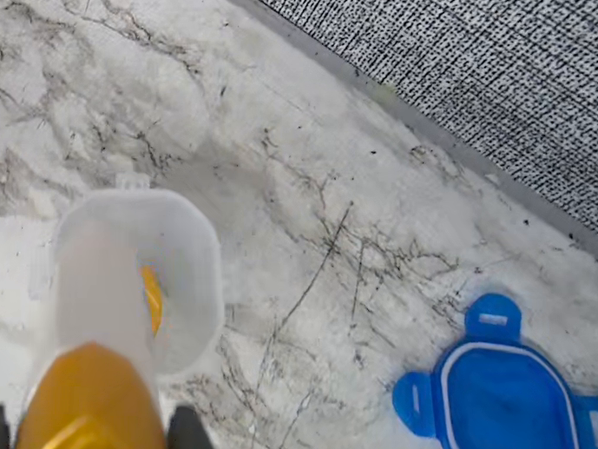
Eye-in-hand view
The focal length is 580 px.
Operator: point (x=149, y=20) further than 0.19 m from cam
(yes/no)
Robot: yes
